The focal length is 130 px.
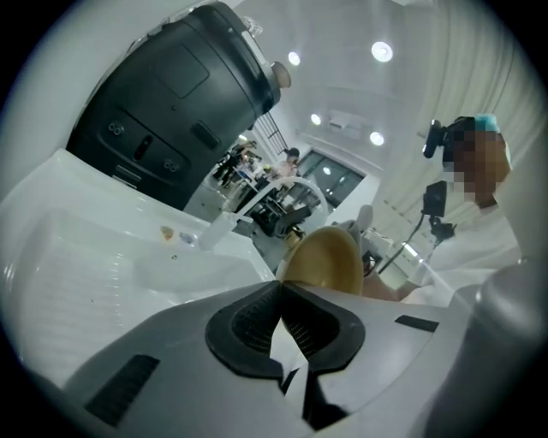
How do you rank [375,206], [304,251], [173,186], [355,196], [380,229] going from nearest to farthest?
1. [304,251]
2. [173,186]
3. [375,206]
4. [380,229]
5. [355,196]

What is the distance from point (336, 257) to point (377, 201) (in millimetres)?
3160

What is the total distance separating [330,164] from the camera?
5.217m

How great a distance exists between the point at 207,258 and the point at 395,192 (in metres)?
2.953

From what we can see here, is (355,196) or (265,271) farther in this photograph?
(355,196)

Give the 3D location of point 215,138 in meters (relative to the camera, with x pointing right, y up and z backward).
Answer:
(-0.228, 0.299, -0.410)

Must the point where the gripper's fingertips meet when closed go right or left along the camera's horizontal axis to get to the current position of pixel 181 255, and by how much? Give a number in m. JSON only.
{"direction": "left", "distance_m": 0.252}

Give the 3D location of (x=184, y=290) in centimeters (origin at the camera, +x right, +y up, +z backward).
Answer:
(-28.3, -21.9, -32.0)

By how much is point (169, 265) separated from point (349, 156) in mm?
5785

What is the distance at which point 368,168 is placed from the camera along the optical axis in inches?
157.65

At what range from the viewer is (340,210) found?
4.234 m

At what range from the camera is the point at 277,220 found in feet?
4.933

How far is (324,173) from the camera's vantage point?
5.269 metres

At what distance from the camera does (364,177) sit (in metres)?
4.380

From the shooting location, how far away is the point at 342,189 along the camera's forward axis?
186.50 inches

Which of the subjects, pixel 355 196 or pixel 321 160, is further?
pixel 321 160

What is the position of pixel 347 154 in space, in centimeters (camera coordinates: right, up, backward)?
(273.1, 253.7, -445.2)

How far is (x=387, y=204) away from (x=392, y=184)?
81.2 centimetres

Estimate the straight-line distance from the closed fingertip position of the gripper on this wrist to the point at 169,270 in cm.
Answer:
33.5

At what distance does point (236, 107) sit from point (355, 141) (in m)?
5.096

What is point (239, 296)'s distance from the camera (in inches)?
3.08

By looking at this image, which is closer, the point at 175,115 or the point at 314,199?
the point at 175,115

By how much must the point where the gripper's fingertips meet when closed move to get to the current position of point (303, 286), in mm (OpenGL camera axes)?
(13, 0, 14)

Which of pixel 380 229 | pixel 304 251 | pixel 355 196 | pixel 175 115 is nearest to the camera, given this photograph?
pixel 304 251

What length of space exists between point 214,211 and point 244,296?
2119 mm

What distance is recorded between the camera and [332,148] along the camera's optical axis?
485.3 cm

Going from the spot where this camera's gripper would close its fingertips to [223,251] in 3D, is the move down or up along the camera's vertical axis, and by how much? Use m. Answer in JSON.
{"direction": "down", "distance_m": 0.055}
